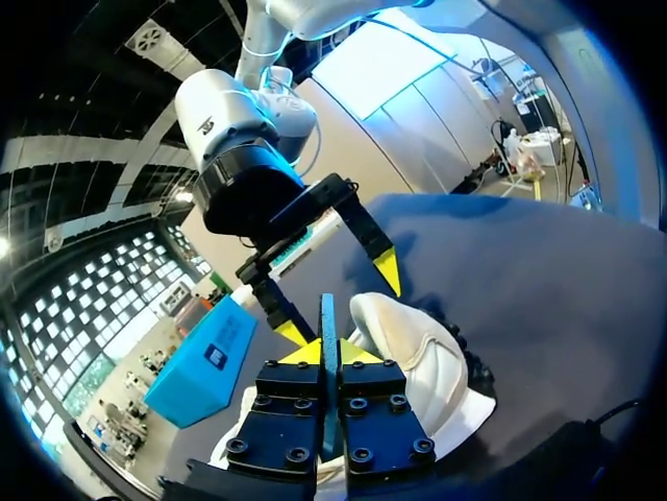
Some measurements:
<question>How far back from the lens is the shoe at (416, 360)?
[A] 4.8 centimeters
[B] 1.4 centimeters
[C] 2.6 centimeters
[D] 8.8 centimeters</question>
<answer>[D] 8.8 centimeters</answer>
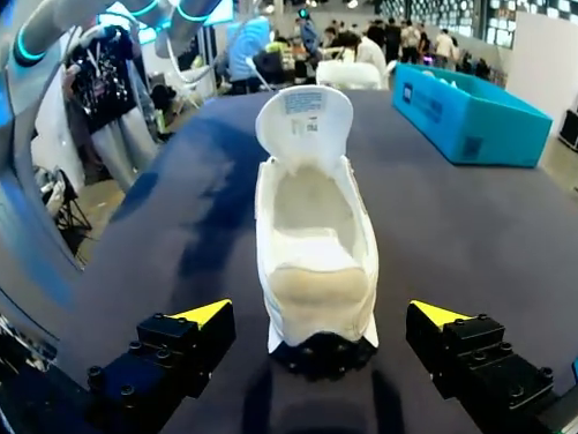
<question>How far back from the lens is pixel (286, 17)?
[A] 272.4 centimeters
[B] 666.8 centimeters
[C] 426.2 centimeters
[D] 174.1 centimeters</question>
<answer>[C] 426.2 centimeters</answer>
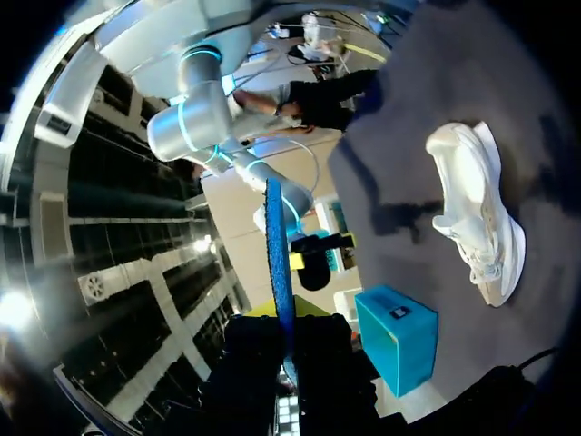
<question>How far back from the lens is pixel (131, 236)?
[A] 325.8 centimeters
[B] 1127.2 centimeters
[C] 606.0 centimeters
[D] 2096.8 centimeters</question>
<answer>[A] 325.8 centimeters</answer>
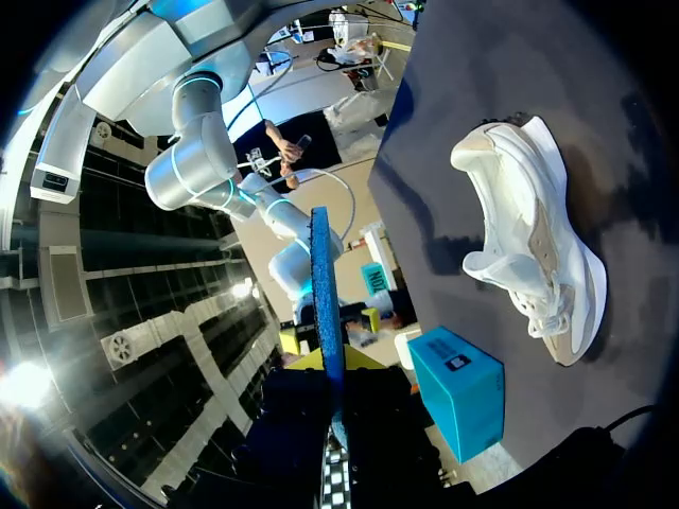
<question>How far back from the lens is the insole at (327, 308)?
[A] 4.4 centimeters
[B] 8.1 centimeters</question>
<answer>[B] 8.1 centimeters</answer>
